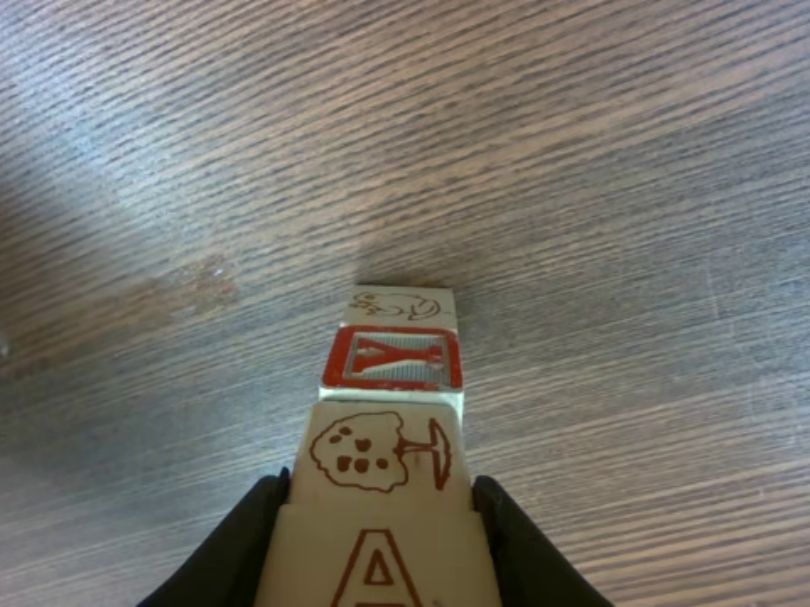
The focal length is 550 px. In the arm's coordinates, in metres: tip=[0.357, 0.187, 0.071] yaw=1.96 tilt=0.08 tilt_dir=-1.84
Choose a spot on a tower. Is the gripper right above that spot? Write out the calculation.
Tower: pixel (394, 358)
Going straight down, the gripper lands at: (398, 318)
Offset right in the image ~ 0.001 m
Offset up in the image ~ 0.010 m, ignoring height (the point only appears below the landing spot because of the viewpoint)
Image right, in the arm's axes = (cos(yaw), sin(yaw)) = (cos(1.96), sin(1.96)) = (-0.379, 0.925)
Image up, in the arm's axes = (-sin(yaw), cos(yaw)) = (-0.925, -0.379)
Move = offset right * image right + offset up * image up = 0.001 * (-0.379, 0.925) + 0.010 * (-0.925, -0.379) = (-0.010, -0.003) m
Target = tip + move = (0.357, 0.187) + (-0.010, -0.003) = (0.347, 0.184) m
Length of the move = sqrt((-0.010)**2 + (-0.003)**2) = 0.010 m
Lined up (within 0.02 m)? 0.010 < 0.02, so yes
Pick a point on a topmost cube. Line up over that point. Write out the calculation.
Topmost cube: pixel (377, 565)
Going straight down, the gripper lands at: (398, 318)
Offset right in the image ~ 0.002 m
Offset up in the image ~ 0.010 m, ignoring height (the point only appears below the landing spot because of the viewpoint)
Image right, in the arm's axes = (cos(yaw), sin(yaw)) = (cos(1.96), sin(1.96)) = (-0.379, 0.925)
Image up, in the arm's axes = (-sin(yaw), cos(yaw)) = (-0.925, -0.379)
Move = offset right * image right + offset up * image up = 0.002 * (-0.379, 0.925) + 0.010 * (-0.925, -0.379) = (-0.010, -0.002) m
Target = tip + move = (0.357, 0.187) + (-0.010, -0.002) = (0.347, 0.185) m
Length of the move = sqrt((-0.010)**2 + (-0.002)**2) = 0.010 m
Lined up to begin with (within 0.02 m)? 0.010 < 0.02, so yes
